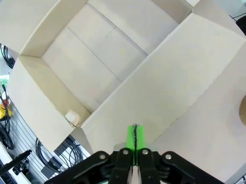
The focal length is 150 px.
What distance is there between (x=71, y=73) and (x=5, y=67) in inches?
18.10

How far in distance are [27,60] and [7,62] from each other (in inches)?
15.05

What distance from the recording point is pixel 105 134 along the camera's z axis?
28.8 cm

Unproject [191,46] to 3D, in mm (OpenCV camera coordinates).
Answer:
(117, -78, 232)

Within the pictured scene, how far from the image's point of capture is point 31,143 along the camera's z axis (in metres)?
0.630

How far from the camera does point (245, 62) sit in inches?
12.97

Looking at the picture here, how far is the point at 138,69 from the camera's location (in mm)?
280

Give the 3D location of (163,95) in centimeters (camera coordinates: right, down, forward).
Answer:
(6.4, 0.6, 23.4)

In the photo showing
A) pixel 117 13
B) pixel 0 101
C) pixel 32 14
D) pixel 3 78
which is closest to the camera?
pixel 32 14

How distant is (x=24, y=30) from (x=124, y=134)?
33.7 cm

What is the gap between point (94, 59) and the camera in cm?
39.3

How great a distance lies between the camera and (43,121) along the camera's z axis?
32.3 centimetres

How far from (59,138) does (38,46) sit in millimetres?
257

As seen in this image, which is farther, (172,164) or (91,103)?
(91,103)

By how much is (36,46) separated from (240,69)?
1.907 feet

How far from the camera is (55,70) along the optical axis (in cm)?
41.4

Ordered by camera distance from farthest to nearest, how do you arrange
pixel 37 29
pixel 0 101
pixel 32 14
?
1. pixel 0 101
2. pixel 37 29
3. pixel 32 14

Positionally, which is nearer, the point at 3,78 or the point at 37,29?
the point at 37,29

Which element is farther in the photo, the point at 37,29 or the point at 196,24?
the point at 37,29

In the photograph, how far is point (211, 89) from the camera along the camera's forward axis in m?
0.356

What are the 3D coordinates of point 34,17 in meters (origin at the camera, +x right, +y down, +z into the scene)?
(-0.216, -0.179, 0.287)

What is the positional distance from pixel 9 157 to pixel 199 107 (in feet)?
3.041

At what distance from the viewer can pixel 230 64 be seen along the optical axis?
340mm
